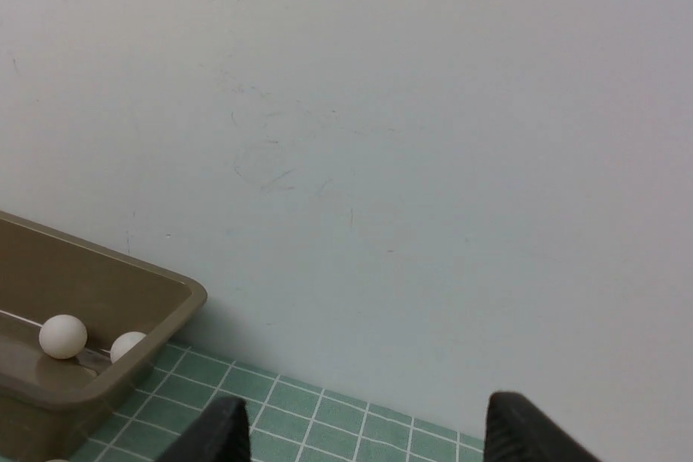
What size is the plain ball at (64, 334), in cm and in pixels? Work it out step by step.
Real size ~ 4.0 cm
Opposite edges: (46, 353), (79, 320)
Apparent size = sqrt((79 - 46)**2 + (353 - 320)**2) = 47 px
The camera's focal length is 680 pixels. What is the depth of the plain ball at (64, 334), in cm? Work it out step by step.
Depth = focal length * real size / apparent size = 680 * 4.0 / 47 = 57.9 cm
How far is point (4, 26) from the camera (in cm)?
61.8
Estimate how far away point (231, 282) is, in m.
0.677
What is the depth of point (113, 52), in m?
0.611
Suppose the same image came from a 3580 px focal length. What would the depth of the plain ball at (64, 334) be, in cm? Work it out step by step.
Depth = focal length * real size / apparent size = 3580 * 4.0 / 47 = 304.7 cm
